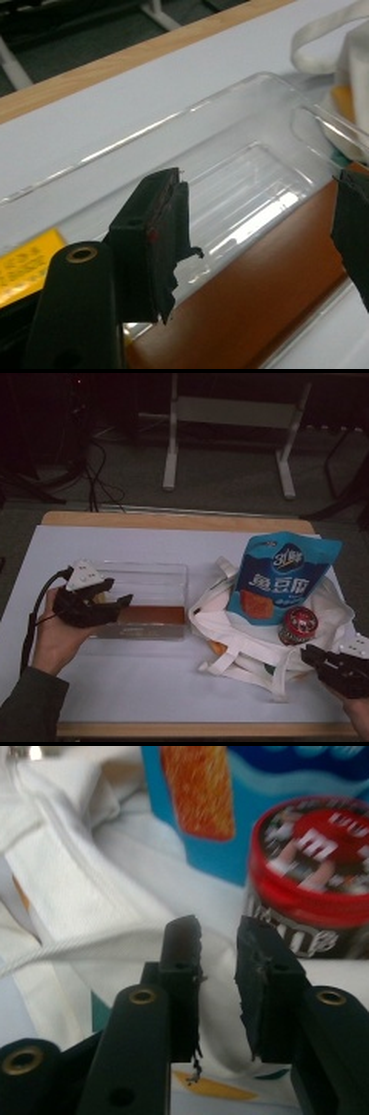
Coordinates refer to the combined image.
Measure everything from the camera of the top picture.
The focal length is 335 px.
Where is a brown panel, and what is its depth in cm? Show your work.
Position in the image: (263, 292)
Edges: (226, 267), (284, 339)
Apparent size = sqrt((284 - 226)^2 + (339 - 267)^2) = 92 px
Actual size: about 4.6 cm
Depth = focal length * actual size / apparent size = 335 * 4.6 / 92 = 16.7 cm
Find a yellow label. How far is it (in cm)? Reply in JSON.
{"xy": [2, 273], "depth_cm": 12.2}
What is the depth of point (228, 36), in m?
0.452
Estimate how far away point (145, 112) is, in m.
0.352
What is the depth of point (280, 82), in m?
0.385
